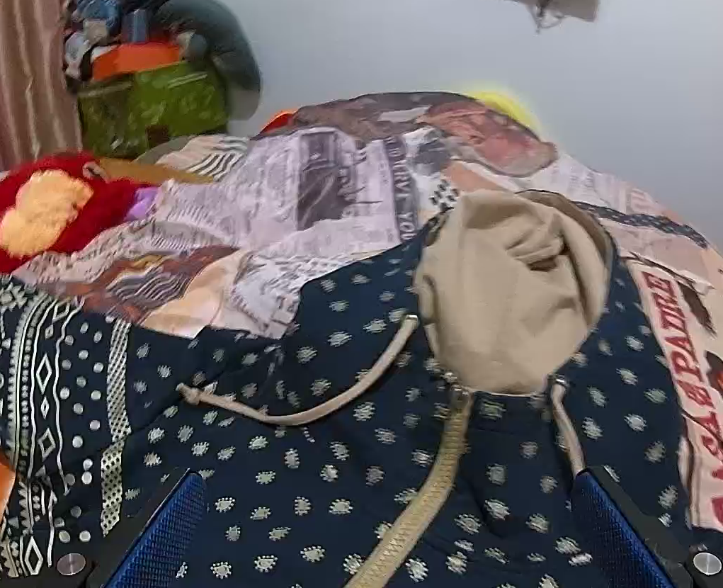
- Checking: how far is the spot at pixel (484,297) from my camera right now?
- 10.1 inches
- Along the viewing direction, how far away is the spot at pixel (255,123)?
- 63.5 inches
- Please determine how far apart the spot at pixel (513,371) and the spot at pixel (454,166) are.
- 13.9 inches
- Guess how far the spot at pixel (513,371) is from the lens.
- 8.7 inches
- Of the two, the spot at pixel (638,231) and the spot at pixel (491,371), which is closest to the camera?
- the spot at pixel (491,371)
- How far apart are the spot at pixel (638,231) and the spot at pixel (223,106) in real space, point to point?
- 61.6 inches
